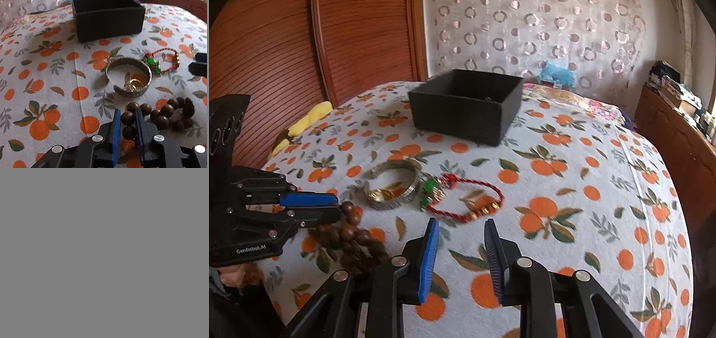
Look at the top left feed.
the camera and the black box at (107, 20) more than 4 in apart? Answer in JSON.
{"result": true}
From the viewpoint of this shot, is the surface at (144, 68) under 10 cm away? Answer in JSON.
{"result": false}
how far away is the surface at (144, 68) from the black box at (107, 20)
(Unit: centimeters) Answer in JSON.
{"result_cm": 10.6}
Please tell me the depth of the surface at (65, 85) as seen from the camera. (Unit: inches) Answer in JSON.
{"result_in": 6.6}
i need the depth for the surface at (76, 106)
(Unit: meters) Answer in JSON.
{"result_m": 0.149}
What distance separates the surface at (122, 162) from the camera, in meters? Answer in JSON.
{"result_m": 0.108}
